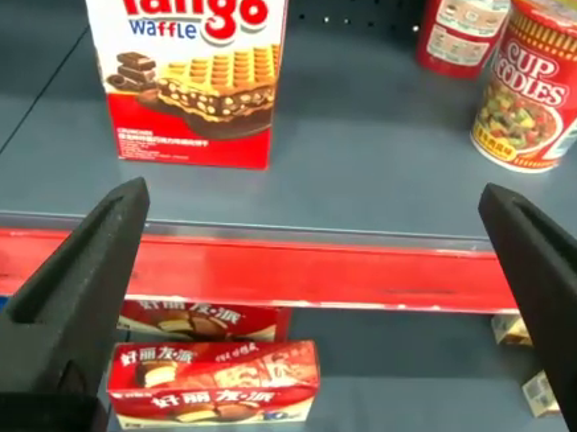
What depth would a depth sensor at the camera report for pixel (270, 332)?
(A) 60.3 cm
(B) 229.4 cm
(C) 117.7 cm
A
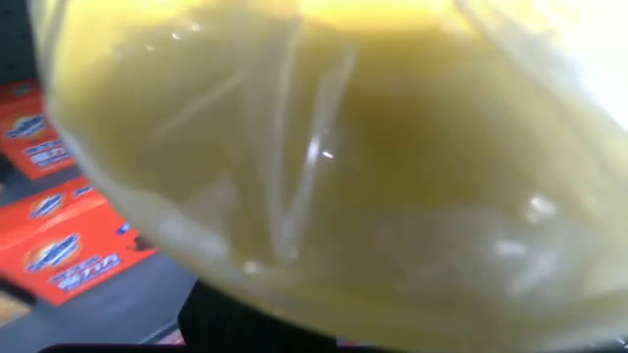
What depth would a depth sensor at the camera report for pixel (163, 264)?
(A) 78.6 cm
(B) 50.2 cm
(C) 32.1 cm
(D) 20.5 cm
C
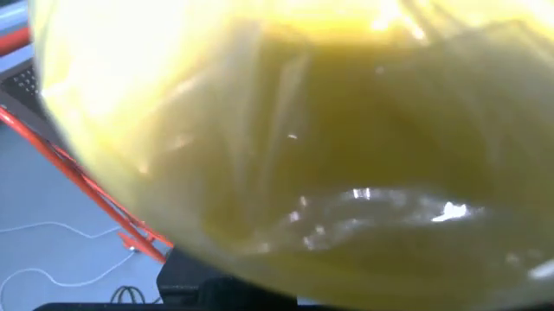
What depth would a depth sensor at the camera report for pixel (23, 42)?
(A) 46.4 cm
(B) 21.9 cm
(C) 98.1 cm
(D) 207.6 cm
A
